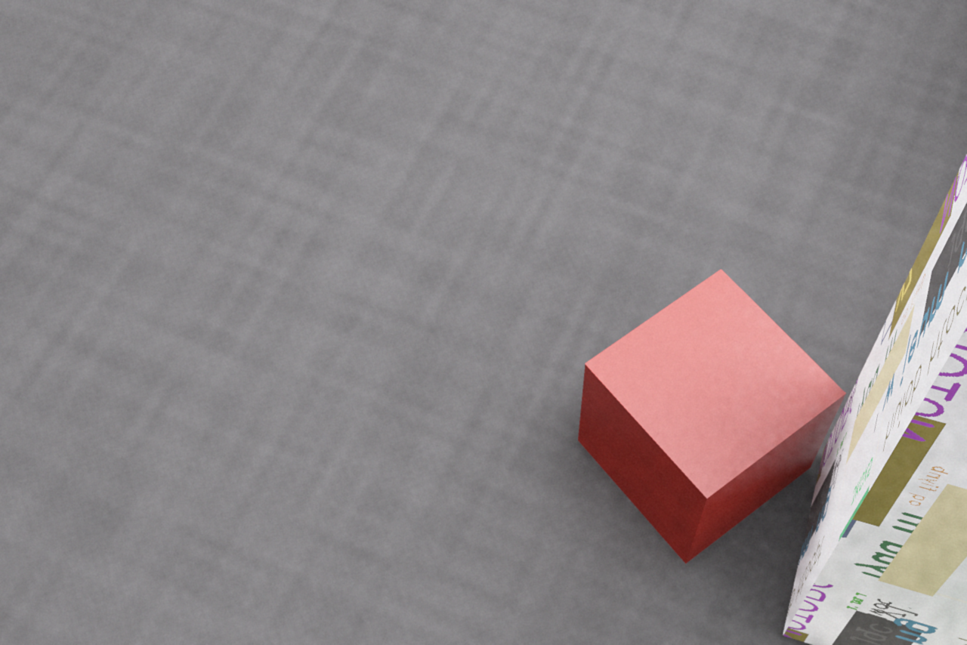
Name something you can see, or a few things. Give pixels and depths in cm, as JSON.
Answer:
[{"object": "block", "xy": [705, 413], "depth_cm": 27.6}]

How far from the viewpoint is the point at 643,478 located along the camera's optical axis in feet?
0.958

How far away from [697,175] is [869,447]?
13.6cm

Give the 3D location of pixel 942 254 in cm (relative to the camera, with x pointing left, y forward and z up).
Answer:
(-7.2, 20.9, 1.1)

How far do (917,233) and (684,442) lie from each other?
0.111 m

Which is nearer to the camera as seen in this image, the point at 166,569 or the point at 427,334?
the point at 166,569

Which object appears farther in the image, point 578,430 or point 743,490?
point 578,430

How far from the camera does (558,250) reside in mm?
343

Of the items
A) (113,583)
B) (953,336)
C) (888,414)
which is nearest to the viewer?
(953,336)

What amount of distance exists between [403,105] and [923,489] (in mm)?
201

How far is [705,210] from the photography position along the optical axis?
34.8cm

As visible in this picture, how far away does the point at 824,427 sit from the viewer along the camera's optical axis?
28.8 cm

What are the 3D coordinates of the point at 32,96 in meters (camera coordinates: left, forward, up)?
(0.127, 0.373, 0.064)

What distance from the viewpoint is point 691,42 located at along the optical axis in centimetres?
37.7

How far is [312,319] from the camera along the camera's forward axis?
334 mm

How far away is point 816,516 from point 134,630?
15.3 centimetres

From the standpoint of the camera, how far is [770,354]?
0.282 m

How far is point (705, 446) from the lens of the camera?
0.893ft
